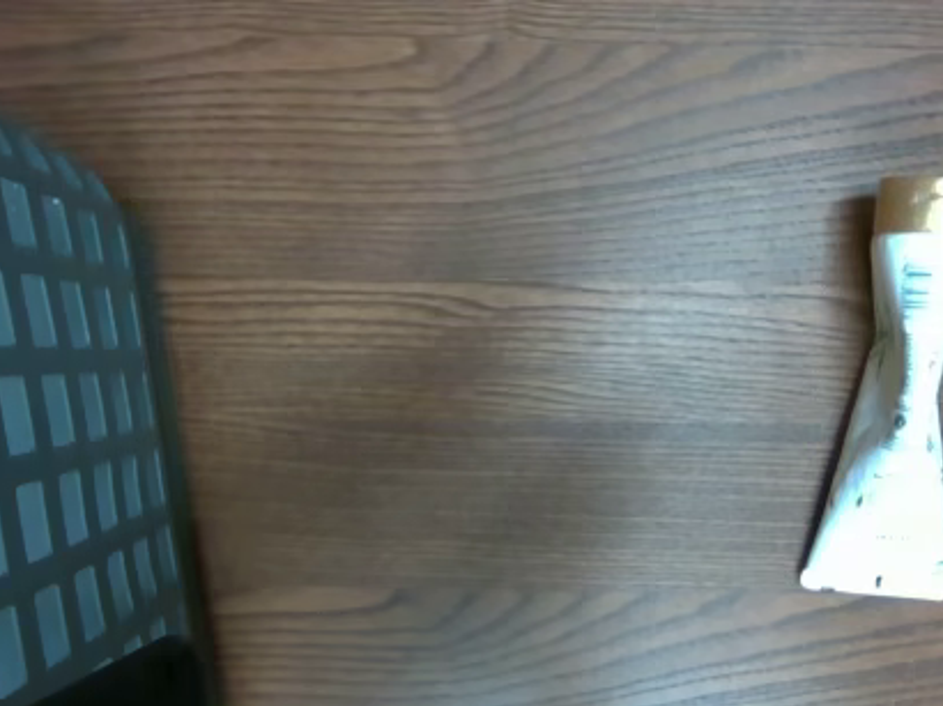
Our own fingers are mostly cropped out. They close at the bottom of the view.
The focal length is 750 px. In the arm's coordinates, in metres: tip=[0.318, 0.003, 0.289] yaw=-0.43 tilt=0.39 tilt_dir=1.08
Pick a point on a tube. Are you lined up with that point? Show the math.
Tube: at (882, 548)
Where the gripper would land: (568, 444)
Offset right in the image ≈ 0.157 m
Offset up in the image ≈ -0.048 m
Image right, in the arm's axes = (cos(yaw), sin(yaw)) = (cos(-0.43), sin(-0.43)) = (0.909, -0.417)
Image up, in the arm's axes = (-sin(yaw), cos(yaw)) = (0.417, 0.909)
Move = offset right × image right + offset up × image up = 0.157 × (0.909, -0.417) + (-0.048) × (0.417, 0.909) = (0.123, -0.109) m
Target = tip + move = (0.318, 0.003) + (0.123, -0.109) = (0.441, -0.106) m
Length of the move = √(0.123² + (-0.109)²) = 0.164 m
Lined up (within 0.02 m)? 0.164 ≥ 0.02, so no
